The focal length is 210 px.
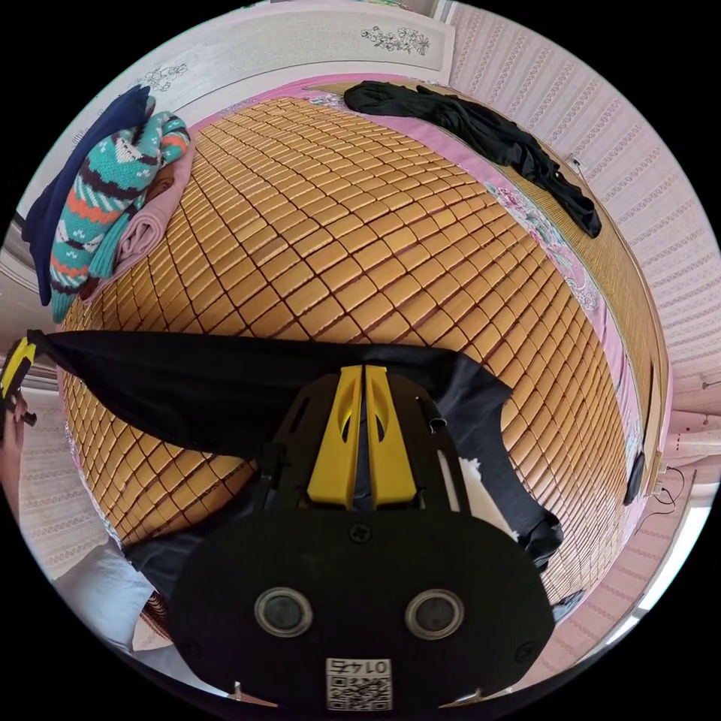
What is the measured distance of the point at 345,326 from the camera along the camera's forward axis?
18.8 centimetres

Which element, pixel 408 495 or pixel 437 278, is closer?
pixel 408 495

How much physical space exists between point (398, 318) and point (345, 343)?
5.7 centimetres

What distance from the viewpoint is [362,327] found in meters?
0.189

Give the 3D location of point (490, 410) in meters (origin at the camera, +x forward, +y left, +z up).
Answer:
(0.182, -0.131, -0.042)

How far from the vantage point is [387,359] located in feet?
0.606

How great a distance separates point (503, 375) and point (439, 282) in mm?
120

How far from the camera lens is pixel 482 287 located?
20.7 centimetres

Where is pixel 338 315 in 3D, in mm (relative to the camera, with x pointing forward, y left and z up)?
(188, 18, 48)

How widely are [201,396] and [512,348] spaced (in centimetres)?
32.5

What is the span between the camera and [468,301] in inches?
7.98

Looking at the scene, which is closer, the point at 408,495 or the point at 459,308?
the point at 408,495

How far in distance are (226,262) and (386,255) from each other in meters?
0.172

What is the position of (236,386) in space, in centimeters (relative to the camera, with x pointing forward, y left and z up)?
(17.0, 10.8, -1.6)

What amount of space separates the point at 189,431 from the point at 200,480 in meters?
0.053

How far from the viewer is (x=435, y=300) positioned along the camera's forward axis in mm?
200

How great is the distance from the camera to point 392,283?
19.9 centimetres

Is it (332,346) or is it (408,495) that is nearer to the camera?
(408,495)

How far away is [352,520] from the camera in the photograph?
0.153ft

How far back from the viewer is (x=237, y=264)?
0.185 meters

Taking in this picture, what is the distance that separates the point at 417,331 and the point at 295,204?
0.208 meters
